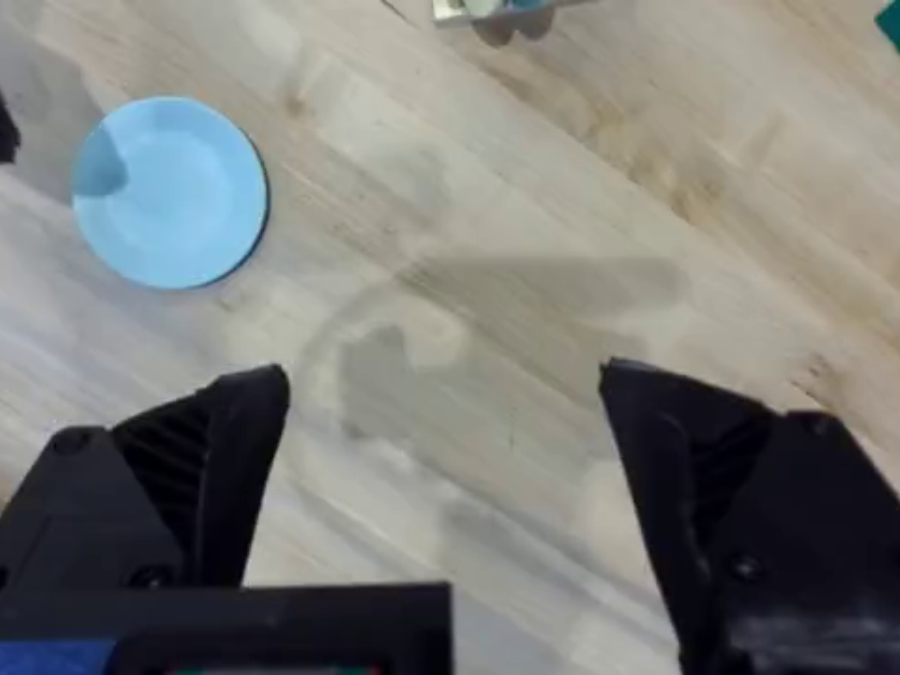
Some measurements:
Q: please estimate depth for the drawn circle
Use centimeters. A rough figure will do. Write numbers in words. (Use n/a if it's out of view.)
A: n/a
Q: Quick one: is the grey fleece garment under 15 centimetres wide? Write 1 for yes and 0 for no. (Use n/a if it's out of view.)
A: n/a
